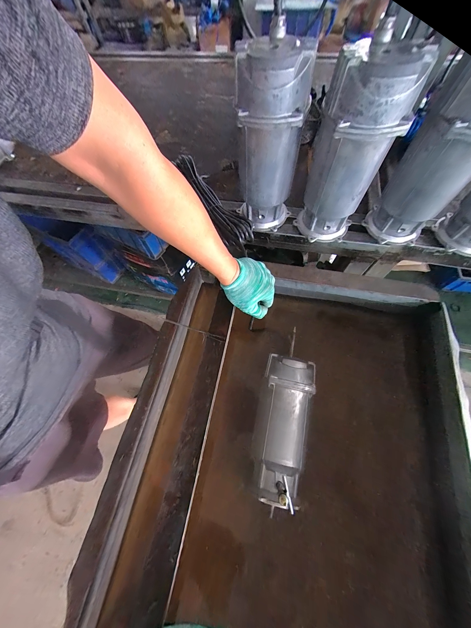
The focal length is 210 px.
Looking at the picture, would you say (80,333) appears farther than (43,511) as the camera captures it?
No

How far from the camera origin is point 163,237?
0.306m

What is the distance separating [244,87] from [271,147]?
0.089 metres

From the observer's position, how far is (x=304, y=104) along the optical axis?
0.345 m

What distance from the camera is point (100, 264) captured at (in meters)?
1.331

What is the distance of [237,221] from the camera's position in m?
0.504

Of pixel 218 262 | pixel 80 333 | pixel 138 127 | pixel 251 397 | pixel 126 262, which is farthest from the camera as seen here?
pixel 126 262

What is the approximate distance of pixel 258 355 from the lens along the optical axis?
603 millimetres

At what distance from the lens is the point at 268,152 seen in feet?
1.290

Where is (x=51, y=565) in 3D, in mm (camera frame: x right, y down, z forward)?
(-797, 1091, 924)

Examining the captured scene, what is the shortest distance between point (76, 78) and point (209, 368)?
39.7 centimetres

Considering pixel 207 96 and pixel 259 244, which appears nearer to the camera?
pixel 259 244

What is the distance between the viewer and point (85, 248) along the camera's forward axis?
124.8 cm

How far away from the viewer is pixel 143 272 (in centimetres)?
121.3

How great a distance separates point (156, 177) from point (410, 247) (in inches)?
23.24

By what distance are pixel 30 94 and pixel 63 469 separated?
615 millimetres

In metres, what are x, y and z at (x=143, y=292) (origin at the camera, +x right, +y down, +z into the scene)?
(-0.542, -0.129, 1.254)

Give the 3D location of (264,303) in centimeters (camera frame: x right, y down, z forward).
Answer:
(6.0, -2.2, 43.4)

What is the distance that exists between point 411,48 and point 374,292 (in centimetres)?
37.3

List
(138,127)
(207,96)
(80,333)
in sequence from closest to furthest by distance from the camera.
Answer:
(138,127) → (80,333) → (207,96)

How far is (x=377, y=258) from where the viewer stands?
56.5 centimetres

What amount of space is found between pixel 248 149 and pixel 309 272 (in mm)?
281

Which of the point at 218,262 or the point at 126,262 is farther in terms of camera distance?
the point at 126,262
